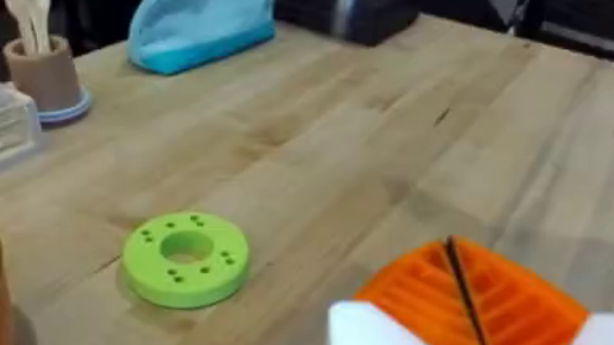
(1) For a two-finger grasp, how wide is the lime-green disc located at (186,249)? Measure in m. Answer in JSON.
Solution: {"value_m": 0.087}
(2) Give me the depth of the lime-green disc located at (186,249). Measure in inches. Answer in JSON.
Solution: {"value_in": 17.0}
